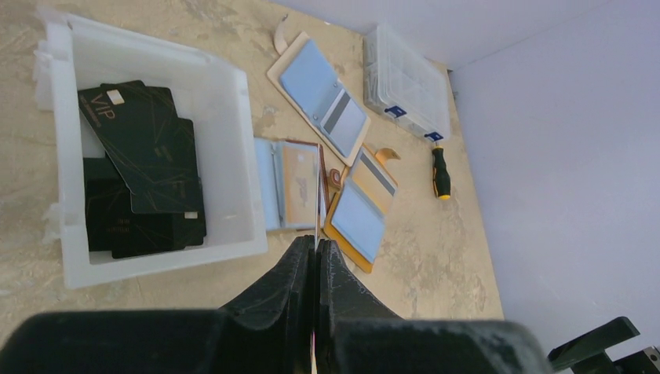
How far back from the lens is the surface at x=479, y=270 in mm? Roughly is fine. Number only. 709
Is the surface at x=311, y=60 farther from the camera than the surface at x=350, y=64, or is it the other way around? surface at x=350, y=64
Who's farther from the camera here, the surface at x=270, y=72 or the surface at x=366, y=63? surface at x=366, y=63
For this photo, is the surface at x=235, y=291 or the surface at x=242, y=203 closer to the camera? surface at x=242, y=203
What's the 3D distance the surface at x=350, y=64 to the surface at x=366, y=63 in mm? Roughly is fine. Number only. 34
